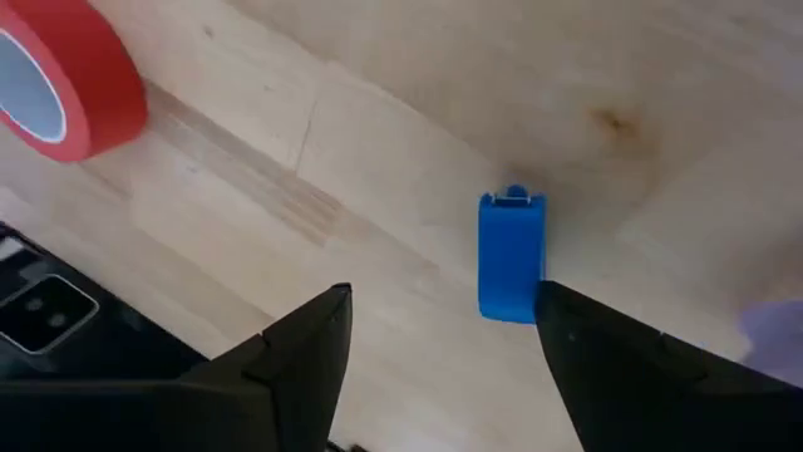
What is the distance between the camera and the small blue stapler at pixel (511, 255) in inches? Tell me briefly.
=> 4.4 inches.
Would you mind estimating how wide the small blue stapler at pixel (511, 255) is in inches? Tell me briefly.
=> Somewhere near 0.7 inches.
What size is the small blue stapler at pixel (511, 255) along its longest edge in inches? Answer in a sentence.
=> I'd guess 1.5 inches.
